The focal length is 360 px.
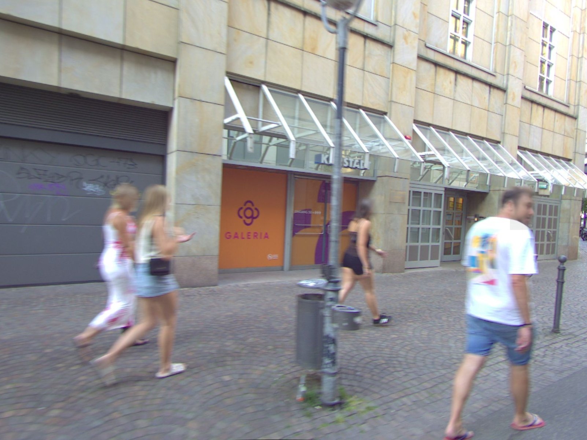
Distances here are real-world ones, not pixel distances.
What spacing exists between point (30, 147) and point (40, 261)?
180 cm

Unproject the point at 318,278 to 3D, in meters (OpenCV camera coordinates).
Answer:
(0.54, 1.22, 7.85)

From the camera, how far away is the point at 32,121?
5578mm

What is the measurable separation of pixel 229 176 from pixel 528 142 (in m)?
11.1

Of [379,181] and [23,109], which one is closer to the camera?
[23,109]

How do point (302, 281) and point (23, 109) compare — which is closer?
point (23, 109)

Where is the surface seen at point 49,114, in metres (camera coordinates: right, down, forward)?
(-3.96, -1.65, 5.71)

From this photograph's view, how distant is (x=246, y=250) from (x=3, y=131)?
4838mm

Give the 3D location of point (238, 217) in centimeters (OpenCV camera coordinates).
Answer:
(-125, -6, 809)

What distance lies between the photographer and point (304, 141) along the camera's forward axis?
8184mm

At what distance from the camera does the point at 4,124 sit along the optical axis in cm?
539

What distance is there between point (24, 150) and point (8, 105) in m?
0.67

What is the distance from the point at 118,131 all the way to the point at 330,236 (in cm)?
502

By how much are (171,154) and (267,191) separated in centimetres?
273

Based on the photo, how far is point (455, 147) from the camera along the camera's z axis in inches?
435

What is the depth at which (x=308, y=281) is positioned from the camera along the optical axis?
25.0ft

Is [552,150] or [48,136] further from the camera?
[552,150]

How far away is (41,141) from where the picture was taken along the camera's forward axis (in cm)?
575

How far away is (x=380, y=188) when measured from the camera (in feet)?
30.0

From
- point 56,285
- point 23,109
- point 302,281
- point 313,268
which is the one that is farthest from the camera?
point 313,268

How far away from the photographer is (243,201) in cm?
815

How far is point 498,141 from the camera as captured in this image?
12.0 m

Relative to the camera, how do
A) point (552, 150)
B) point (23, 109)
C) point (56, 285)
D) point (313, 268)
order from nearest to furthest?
1. point (23, 109)
2. point (56, 285)
3. point (313, 268)
4. point (552, 150)
